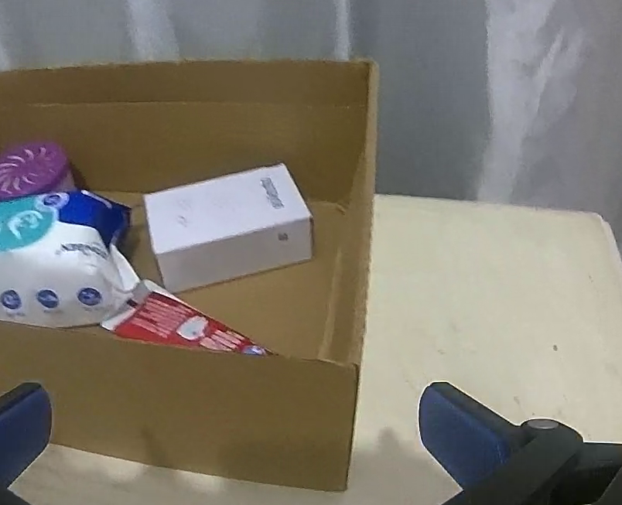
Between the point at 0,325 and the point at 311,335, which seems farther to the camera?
the point at 311,335

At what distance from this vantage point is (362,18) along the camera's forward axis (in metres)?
0.484

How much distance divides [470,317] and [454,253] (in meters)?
0.054

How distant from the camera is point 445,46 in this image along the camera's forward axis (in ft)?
1.487

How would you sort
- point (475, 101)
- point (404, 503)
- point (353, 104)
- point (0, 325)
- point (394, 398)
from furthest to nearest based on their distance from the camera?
1. point (475, 101)
2. point (353, 104)
3. point (394, 398)
4. point (404, 503)
5. point (0, 325)

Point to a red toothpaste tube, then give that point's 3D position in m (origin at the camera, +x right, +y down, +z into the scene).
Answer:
(185, 323), at (-0.068, 0.039, 0.308)

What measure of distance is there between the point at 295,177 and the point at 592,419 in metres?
0.247

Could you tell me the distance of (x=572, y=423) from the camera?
27.9cm

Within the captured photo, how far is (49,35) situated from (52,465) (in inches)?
14.77

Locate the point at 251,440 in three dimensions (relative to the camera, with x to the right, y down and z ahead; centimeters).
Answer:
(-2.3, 7.8, 22.9)

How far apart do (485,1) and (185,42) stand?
244 millimetres

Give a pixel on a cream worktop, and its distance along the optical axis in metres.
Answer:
(488, 280), 0.353 metres

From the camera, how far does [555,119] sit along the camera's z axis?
44.1 cm

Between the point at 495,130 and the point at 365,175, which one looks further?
the point at 495,130

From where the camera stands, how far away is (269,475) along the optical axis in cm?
25.3

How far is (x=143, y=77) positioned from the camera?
355mm

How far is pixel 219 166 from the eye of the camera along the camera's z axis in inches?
15.62

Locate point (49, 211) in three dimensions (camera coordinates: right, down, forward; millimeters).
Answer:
(-154, -24, 315)

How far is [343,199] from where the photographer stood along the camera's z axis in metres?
0.398
